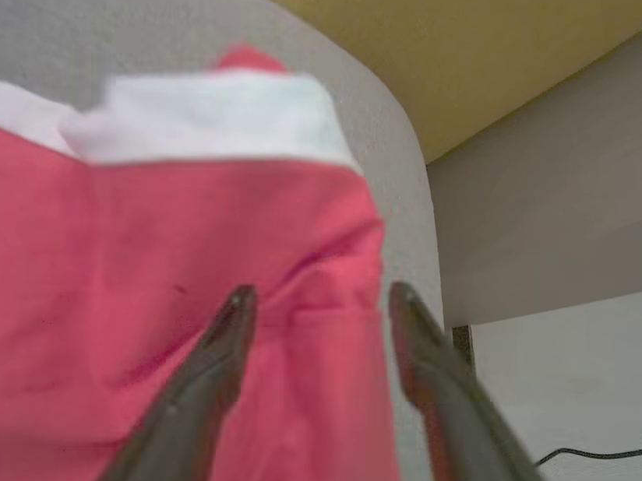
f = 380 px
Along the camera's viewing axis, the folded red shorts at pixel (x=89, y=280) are 14.6 centimeters out.
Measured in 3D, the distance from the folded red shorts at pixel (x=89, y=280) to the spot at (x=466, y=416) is 14.1 centimeters.
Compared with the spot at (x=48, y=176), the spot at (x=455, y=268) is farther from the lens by 37.4 centimeters.
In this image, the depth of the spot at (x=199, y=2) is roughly 24.4 centimeters.
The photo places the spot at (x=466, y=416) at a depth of 6.8 centimeters.
